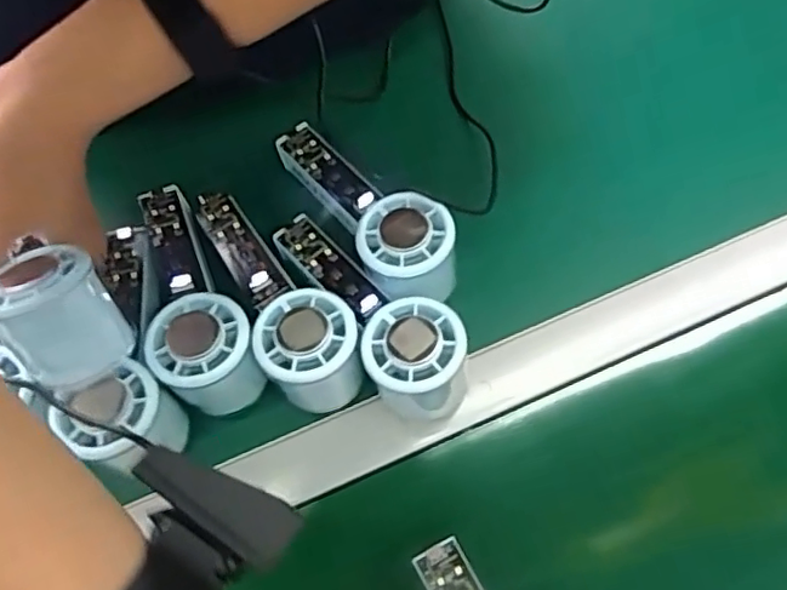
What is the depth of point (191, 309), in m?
0.38
